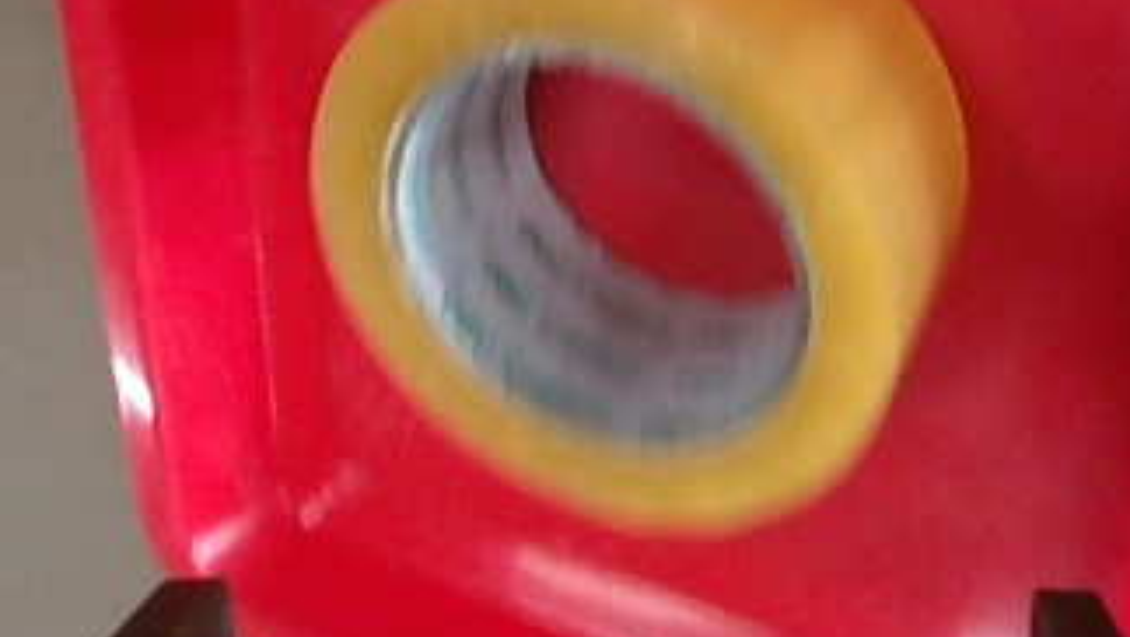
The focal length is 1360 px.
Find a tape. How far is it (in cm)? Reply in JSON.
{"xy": [659, 404], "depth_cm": 26.2}
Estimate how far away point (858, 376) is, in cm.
22.5
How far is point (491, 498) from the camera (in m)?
0.34
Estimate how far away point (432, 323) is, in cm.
25.9
